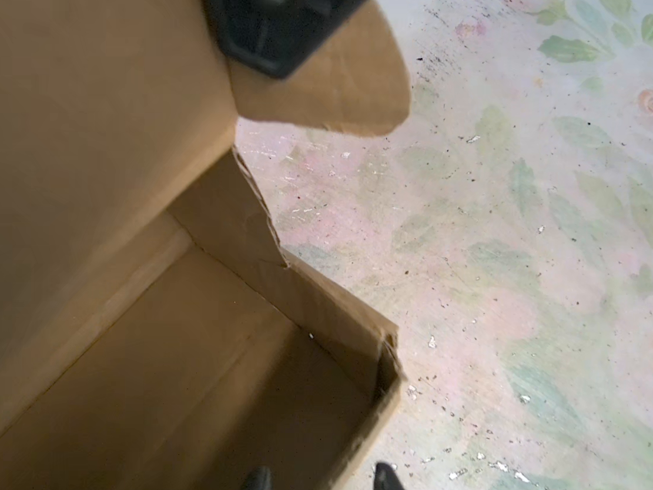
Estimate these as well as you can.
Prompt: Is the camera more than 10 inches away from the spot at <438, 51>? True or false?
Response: true

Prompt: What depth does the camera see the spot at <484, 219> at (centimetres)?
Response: about 28.5 centimetres

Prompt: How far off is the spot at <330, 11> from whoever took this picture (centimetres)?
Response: about 6.5 centimetres

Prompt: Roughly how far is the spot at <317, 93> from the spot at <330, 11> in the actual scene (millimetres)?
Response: about 19 millimetres

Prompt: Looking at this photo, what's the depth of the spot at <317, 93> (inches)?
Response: about 3.3 inches

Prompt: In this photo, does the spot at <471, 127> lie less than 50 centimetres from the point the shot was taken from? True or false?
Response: true

